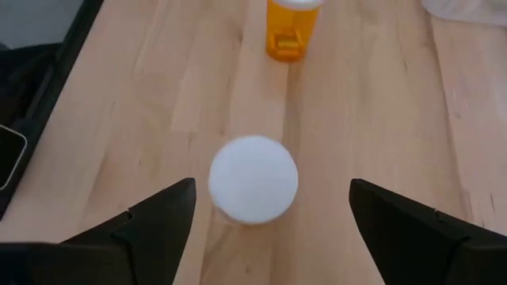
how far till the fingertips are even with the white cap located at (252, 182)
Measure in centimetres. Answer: Still 1.2 centimetres.
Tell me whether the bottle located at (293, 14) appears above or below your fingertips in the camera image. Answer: In the camera image, the bottle located at (293, 14) is above the fingertips.
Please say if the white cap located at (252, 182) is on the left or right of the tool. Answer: The white cap located at (252, 182)? left.
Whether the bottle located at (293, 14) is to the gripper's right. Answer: Yes
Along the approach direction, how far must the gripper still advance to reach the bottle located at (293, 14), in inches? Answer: It's 4.7 inches.
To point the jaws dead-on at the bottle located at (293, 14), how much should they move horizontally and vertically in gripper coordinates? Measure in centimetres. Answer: It's 2.1 centimetres right and 8.0 centimetres up.
